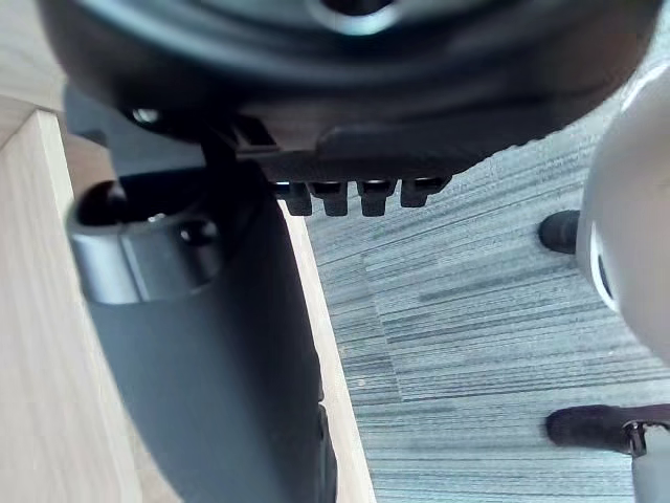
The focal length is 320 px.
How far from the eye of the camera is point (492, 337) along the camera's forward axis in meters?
0.57

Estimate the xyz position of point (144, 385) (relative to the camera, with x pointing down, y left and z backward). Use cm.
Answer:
(2.2, 3.3, -5.3)

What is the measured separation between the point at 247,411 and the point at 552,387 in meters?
0.63

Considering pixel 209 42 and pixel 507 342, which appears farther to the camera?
pixel 507 342

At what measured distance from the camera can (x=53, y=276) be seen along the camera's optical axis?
12.64 inches

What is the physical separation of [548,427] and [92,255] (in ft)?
2.25

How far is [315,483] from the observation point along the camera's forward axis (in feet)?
0.27

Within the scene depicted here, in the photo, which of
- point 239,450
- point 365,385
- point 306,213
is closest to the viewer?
point 239,450

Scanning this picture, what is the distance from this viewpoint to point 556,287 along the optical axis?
1.709 feet

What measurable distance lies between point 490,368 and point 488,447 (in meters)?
0.15

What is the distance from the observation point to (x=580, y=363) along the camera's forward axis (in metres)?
0.51

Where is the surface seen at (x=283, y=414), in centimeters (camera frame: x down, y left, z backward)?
(3.3, 1.2, -6.5)

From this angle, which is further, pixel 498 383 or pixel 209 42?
pixel 498 383

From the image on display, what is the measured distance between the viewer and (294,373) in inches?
2.66

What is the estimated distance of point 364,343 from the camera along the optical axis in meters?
0.68

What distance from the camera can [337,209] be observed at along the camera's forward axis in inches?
5.33

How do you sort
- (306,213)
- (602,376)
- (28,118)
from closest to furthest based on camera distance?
(306,213) < (28,118) < (602,376)

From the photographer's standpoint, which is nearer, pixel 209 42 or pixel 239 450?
pixel 209 42

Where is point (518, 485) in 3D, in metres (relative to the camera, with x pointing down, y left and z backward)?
(0.407, -0.312, -0.556)

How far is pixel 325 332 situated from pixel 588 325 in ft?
1.55

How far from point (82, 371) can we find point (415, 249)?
0.52 m

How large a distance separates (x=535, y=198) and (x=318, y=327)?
476 mm

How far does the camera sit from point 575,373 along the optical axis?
51.4 centimetres
